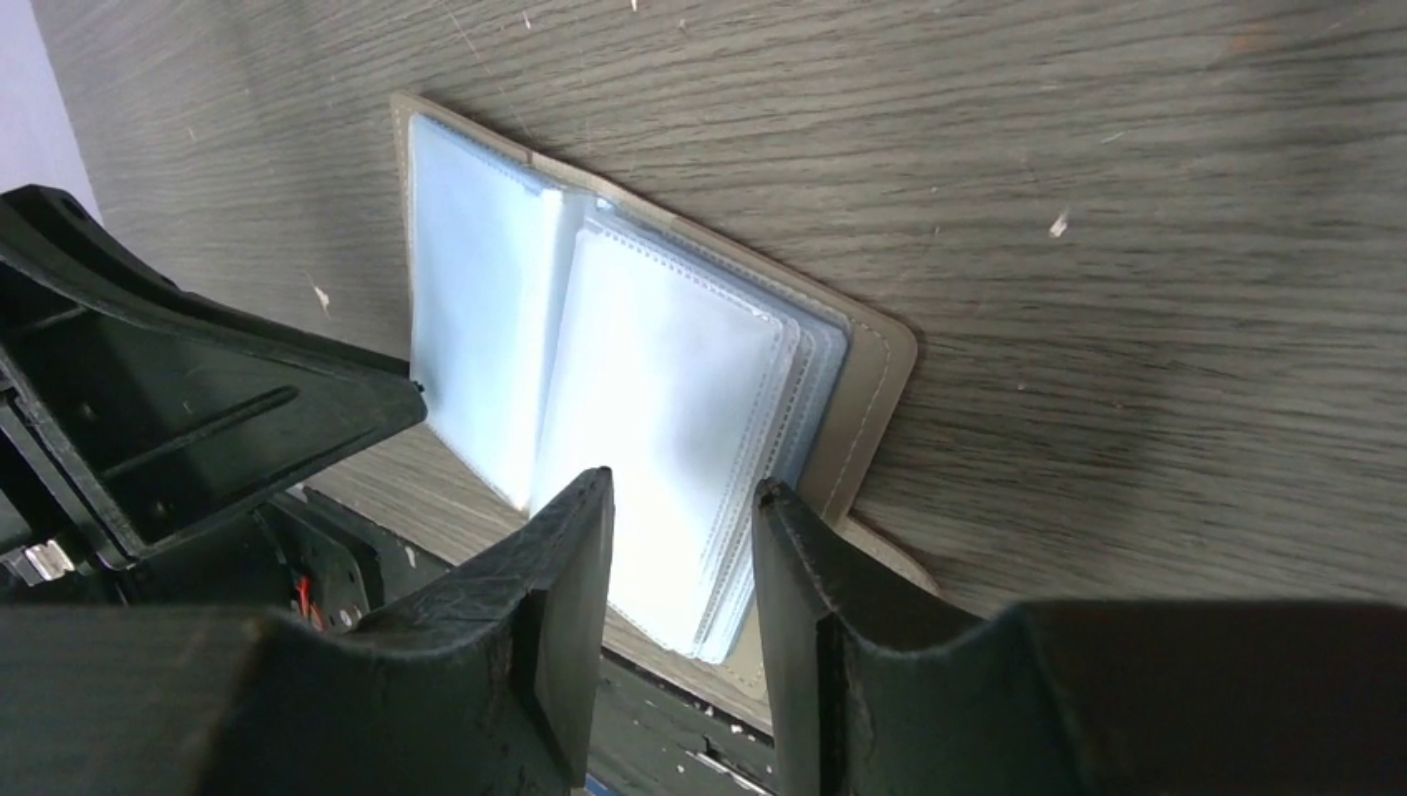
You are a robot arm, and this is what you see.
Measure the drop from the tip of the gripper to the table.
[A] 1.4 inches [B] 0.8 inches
B
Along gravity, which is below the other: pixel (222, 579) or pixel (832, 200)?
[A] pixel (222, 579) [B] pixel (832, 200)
B
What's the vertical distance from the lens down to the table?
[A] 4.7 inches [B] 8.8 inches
A
